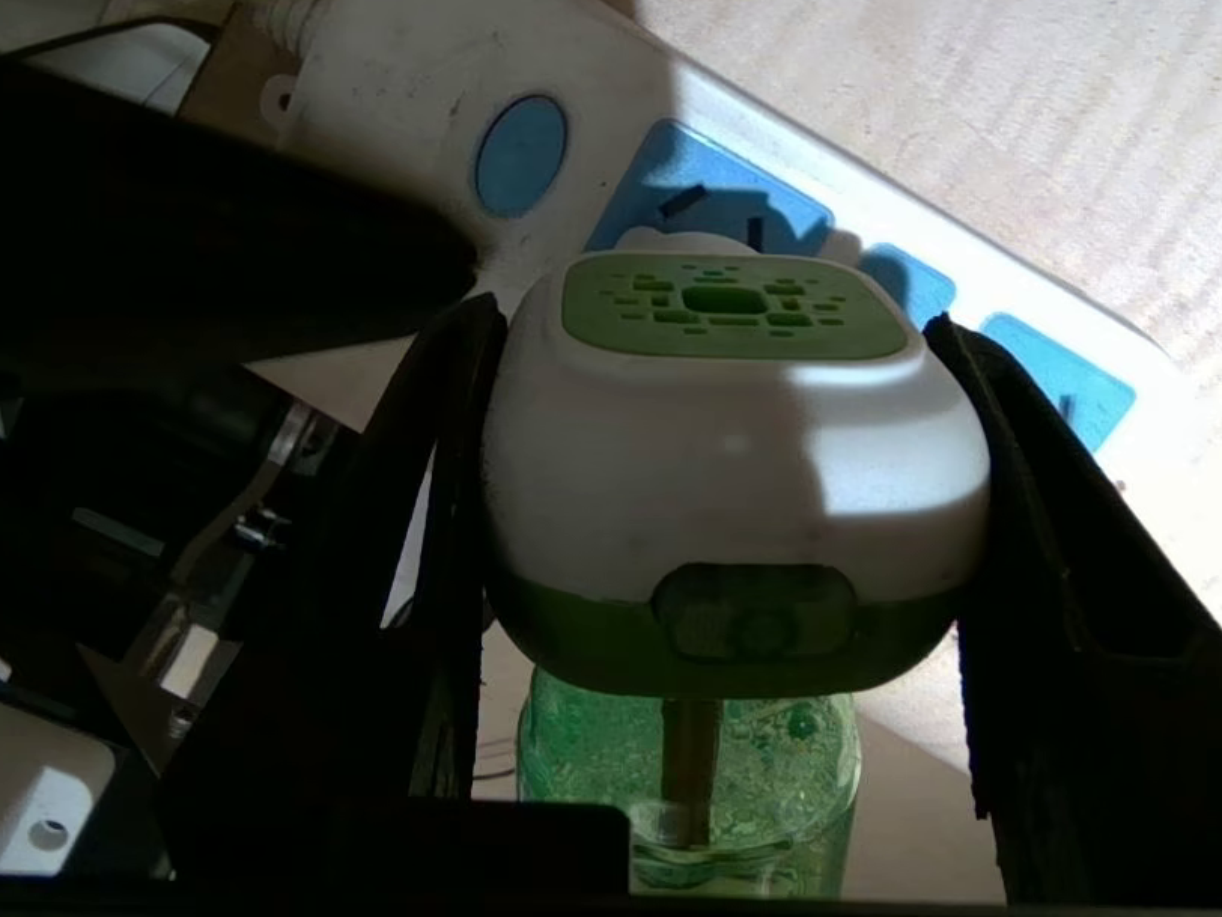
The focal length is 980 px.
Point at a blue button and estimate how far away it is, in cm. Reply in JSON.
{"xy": [518, 158], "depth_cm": 17.6}
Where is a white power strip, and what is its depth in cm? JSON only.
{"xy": [491, 98], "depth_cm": 17.6}
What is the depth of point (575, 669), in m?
0.09
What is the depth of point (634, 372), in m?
0.08
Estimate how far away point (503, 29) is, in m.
0.17
